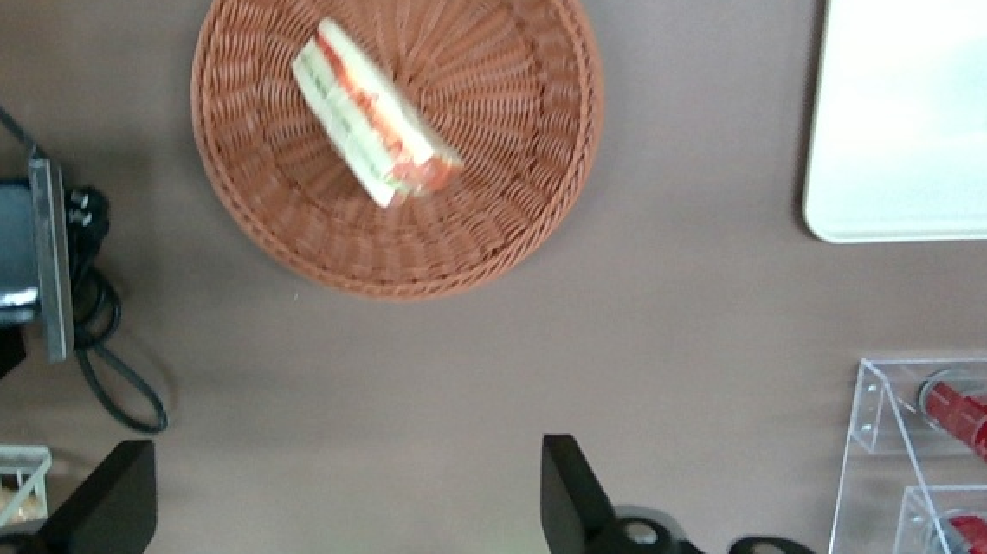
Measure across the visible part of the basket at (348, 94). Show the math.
True span ≈ 29.5 cm
Edges: (193, 94), (601, 94)
Apparent span = 601 - 193 = 408 px
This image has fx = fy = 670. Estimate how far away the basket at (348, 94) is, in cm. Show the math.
Depth = focal length · true span / apparent span = 670 · 29.5 / 408 = 48.4 cm
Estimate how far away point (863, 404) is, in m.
0.605
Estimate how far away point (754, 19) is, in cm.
52.0
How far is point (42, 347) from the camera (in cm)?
58.0
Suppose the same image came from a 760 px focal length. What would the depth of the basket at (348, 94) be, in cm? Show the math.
Depth = focal length · true span / apparent span = 760 · 29.5 / 408 = 55.0 cm
